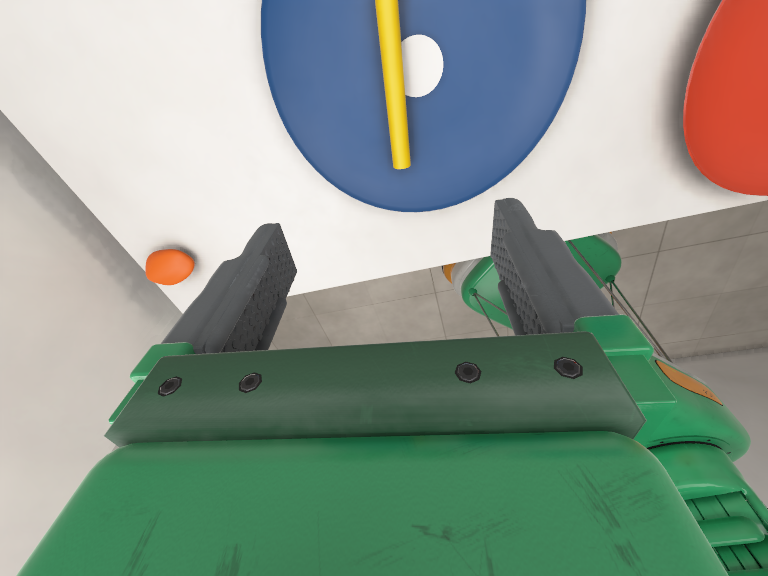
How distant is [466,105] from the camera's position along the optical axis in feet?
1.23

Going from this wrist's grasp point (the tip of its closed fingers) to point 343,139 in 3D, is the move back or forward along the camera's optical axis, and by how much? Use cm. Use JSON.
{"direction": "forward", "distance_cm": 24.6}

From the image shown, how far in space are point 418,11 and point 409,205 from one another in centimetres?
19.9

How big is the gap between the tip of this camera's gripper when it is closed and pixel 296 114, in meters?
0.30

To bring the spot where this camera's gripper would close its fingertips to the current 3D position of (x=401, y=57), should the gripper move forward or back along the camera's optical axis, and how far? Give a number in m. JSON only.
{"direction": "forward", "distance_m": 0.184}

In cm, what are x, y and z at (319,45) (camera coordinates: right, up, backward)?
(-6.8, 25.5, -34.2)

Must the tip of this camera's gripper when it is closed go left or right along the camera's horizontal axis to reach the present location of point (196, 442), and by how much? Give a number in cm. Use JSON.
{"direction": "left", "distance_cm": 3.5}

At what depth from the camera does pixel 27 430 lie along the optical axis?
41.3 cm

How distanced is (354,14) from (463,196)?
0.745 feet

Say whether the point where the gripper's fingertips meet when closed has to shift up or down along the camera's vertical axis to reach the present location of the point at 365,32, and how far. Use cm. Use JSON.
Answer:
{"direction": "up", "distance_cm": 24.1}

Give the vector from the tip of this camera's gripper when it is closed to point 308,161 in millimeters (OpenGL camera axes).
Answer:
(-94, 133, -248)

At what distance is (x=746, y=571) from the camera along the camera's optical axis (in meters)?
0.41

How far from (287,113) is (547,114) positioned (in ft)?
0.96

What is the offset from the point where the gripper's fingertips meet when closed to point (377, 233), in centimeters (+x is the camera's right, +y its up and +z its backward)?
(-1.1, 5.9, -33.5)

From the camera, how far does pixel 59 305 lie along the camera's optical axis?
471mm

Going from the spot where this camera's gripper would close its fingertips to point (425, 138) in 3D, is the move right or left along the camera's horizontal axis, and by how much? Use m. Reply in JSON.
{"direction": "right", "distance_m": 0.049}

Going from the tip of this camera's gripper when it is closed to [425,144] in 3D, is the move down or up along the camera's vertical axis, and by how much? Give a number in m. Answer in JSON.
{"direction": "up", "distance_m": 0.154}

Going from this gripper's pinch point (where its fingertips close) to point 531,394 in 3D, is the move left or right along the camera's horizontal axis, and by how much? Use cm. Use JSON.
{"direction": "right", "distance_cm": 2.4}

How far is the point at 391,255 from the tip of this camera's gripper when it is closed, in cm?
36.0

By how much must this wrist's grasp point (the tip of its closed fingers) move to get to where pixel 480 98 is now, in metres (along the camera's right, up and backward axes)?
(0.108, 0.192, -0.216)
